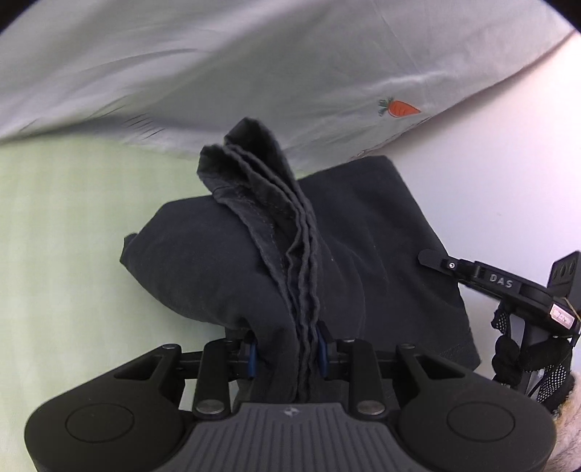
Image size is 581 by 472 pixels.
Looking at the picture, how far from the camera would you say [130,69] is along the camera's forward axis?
0.173m

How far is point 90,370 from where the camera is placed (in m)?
0.151

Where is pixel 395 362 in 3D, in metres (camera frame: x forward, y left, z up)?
(0.091, -0.039, -0.037)

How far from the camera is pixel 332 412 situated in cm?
5.8

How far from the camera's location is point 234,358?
0.325 feet

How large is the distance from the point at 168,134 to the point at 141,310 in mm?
208

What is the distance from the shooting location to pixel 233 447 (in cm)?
4.6

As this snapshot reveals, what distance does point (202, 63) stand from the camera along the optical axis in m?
0.205

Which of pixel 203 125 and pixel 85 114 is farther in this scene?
pixel 203 125

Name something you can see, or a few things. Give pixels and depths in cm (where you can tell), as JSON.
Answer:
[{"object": "bed", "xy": [55, 254]}, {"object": "dark garment", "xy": [381, 254]}, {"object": "pale curtain", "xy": [254, 73], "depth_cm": 24.3}]

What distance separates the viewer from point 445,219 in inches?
15.27

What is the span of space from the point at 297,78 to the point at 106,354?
340mm

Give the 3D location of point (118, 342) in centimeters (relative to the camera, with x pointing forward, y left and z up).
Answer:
(17.6, 13.5, -6.3)

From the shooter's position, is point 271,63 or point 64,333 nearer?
point 64,333

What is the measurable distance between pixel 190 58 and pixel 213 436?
285 millimetres

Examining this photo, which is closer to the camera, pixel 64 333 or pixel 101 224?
pixel 64 333

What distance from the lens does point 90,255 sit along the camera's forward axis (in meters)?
0.190

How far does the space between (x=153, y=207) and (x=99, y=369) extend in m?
0.169
